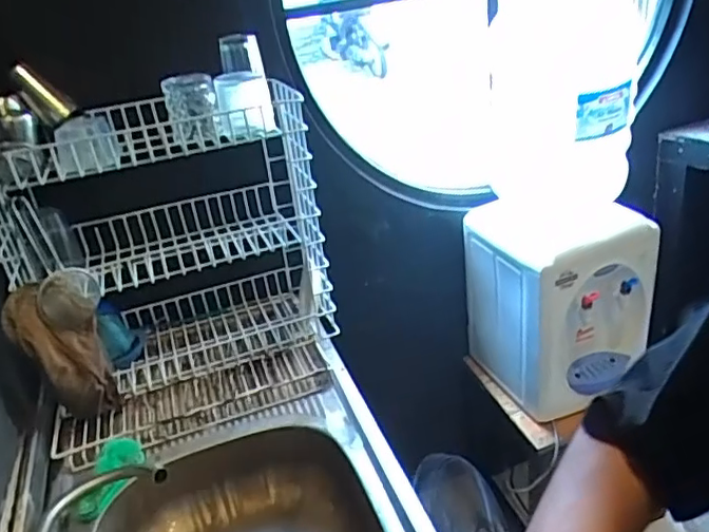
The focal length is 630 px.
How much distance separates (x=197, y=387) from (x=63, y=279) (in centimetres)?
29.0

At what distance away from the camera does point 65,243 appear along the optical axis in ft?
3.615

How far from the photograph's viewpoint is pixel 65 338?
953mm

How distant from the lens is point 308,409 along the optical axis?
1.039 meters

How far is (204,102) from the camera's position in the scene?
1018mm

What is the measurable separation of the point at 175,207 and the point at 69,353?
0.326 m

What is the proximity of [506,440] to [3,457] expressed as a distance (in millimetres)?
1328

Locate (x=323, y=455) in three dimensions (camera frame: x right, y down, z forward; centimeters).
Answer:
(-5.1, 31.3, 103.7)

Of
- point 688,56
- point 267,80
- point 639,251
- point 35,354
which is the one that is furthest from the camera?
point 688,56

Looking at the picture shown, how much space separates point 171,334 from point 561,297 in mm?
774

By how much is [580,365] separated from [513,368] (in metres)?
0.162

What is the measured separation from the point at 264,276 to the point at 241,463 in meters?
0.421

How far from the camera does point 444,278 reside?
5.268 feet

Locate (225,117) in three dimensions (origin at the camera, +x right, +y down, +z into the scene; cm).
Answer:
(-19.7, -22.6, 96.6)

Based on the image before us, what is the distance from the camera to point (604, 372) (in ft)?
4.494

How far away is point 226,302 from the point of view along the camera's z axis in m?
1.305

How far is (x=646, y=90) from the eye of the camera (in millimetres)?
1442

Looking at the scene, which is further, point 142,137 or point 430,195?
point 430,195

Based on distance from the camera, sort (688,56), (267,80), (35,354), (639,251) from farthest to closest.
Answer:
1. (688,56)
2. (639,251)
3. (267,80)
4. (35,354)

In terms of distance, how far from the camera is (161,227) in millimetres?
1184

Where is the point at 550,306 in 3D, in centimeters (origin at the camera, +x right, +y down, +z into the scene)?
(40.0, 8.3, 126.1)

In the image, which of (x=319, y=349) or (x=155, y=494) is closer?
(x=155, y=494)

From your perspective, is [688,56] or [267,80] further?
[688,56]
